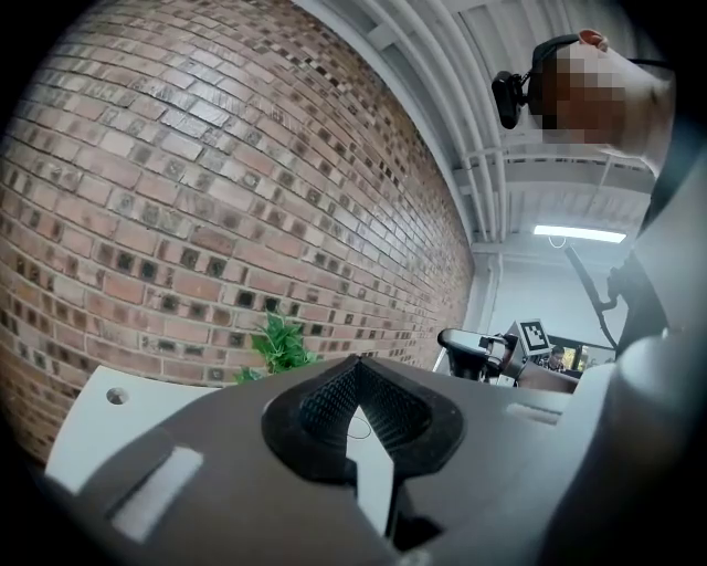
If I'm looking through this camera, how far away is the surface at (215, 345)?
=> 36.0 cm
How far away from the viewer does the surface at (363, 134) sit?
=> 60.2 cm
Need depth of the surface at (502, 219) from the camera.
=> 161.1 cm
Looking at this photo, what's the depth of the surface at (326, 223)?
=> 55.6 cm
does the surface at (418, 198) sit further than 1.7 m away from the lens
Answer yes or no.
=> no
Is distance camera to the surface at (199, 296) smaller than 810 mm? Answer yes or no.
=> yes
